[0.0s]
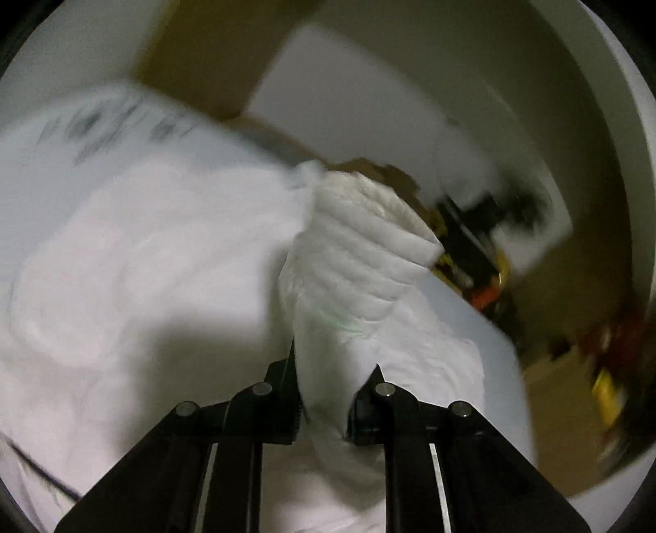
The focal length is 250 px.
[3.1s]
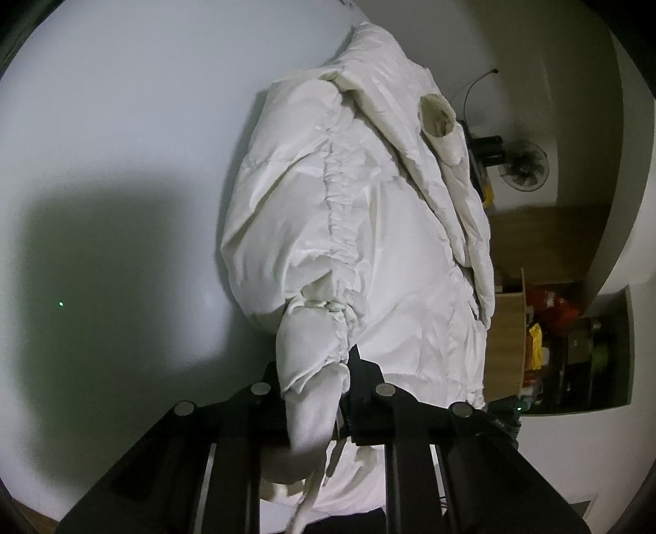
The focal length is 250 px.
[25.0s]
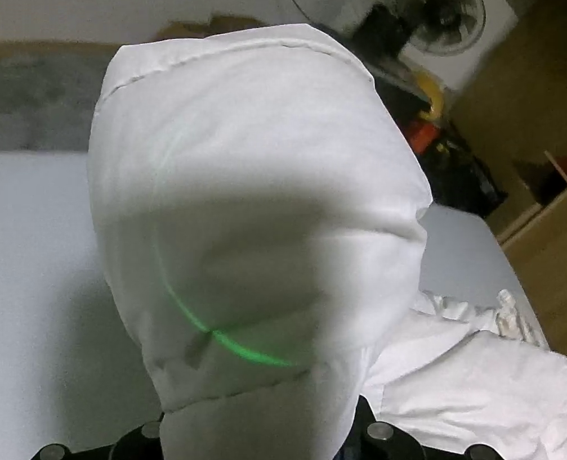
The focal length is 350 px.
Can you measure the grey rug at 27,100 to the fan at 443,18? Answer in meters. 1.63 m
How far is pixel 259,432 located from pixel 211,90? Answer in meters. 0.09 m
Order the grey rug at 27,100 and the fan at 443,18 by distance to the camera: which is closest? the grey rug
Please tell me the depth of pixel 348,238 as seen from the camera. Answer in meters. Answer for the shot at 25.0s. 0.08 m
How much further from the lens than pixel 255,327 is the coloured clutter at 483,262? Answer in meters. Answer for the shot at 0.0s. 1.24 m
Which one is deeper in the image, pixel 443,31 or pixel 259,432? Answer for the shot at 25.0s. pixel 443,31
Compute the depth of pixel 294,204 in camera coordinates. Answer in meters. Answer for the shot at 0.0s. 0.30 m
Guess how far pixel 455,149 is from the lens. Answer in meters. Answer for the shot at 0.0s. 1.41 m
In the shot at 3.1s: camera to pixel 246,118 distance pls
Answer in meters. 0.13 m
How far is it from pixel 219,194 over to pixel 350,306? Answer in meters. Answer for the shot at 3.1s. 0.08 m
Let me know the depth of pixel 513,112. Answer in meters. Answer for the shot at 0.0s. 1.11 m
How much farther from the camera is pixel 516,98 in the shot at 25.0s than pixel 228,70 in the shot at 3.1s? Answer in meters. 1.59 m
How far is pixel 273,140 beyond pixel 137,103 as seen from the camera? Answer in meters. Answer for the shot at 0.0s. 1.03 m
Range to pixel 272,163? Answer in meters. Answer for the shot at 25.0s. 0.08 m
